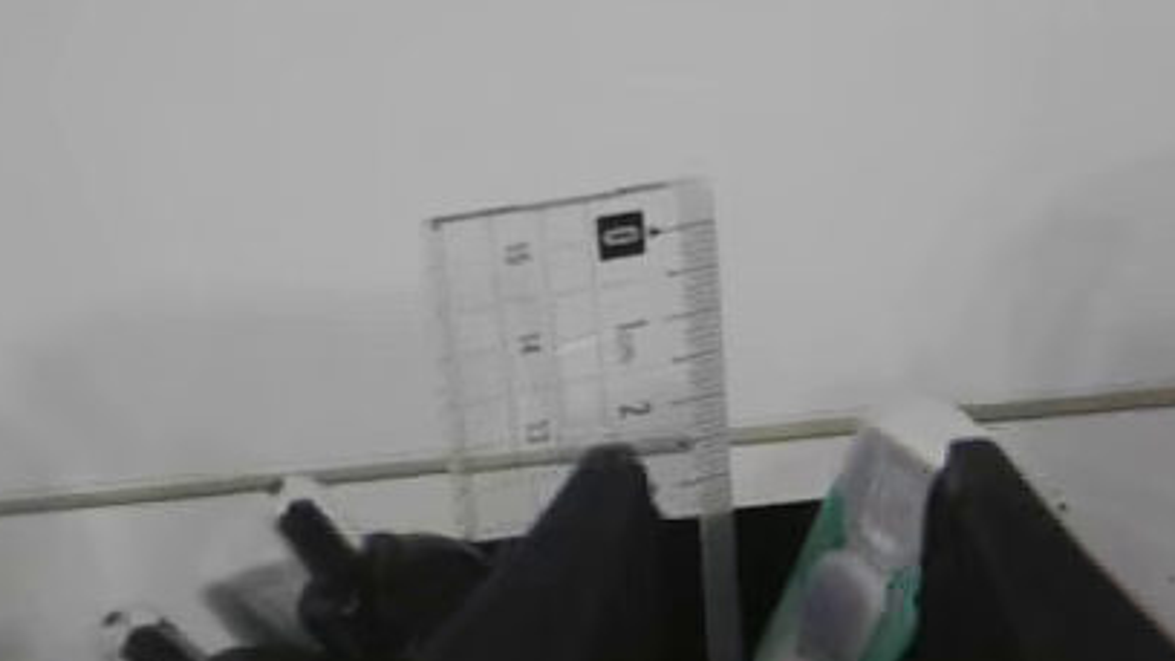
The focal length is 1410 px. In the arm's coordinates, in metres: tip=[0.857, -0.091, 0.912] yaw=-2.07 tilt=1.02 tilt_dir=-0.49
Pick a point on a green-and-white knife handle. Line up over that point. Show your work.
Green-and-white knife handle: at (832, 616)
Where the gripper would land: (783, 632)
Error right in the image ≈ 0.005 m
Error up in the image ≈ 0.001 m
Image right, in the arm's axes = (cos(yaw), sin(yaw)) = (cos(-2.07), sin(-2.07)) = (-0.479, -0.878)
Image up, in the arm's axes = (-sin(yaw), cos(yaw)) = (0.878, -0.479)
Move = error right * image right + error up * image up = 0.005 * (-0.479, -0.878) + 0.001 * (0.878, -0.479) = (-0.002, -0.005) m
Goal = tip + move = (0.857, -0.091) + (-0.002, -0.005) = (0.855, -0.096) m
Distance to move = sqrt((-0.002)^2 + (-0.005)^2) = 0.005 m
Already lined up (within 0.02 m)? 0.005 < 0.02, so yes
